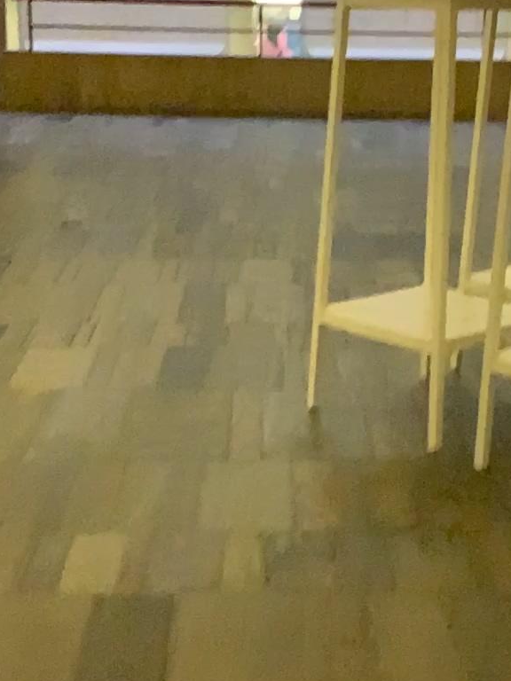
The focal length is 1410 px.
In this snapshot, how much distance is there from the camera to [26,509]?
10.2ft

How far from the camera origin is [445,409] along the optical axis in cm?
377

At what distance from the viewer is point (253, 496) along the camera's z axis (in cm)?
318

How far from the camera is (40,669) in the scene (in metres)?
2.43

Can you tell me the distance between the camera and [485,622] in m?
2.58

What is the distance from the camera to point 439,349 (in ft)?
12.2
